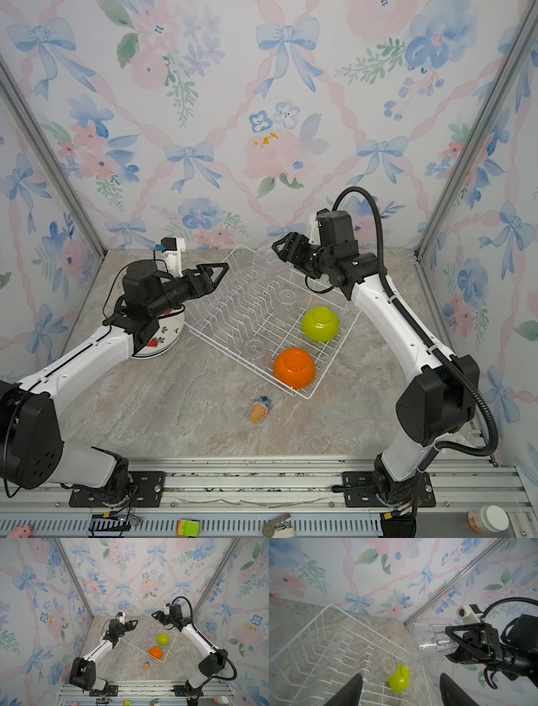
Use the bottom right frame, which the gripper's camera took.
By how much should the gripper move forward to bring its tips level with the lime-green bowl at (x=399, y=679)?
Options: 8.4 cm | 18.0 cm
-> 18.0 cm
